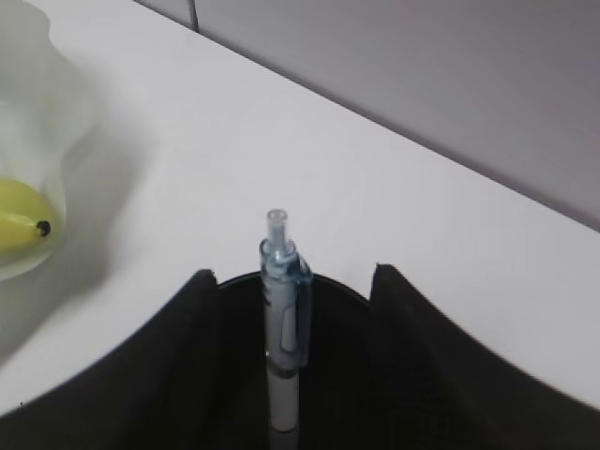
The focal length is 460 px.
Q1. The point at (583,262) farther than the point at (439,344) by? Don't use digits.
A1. Seventeen centimetres.

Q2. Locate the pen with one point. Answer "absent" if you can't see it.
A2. (282,348)

